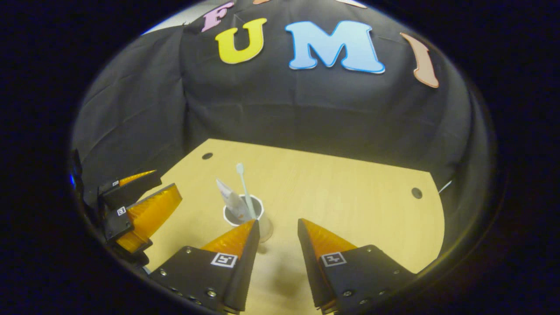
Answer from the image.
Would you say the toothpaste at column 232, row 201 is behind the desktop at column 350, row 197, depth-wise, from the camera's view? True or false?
false

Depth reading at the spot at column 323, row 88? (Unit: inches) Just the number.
16.1

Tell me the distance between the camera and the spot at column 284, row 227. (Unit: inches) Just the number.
12.0

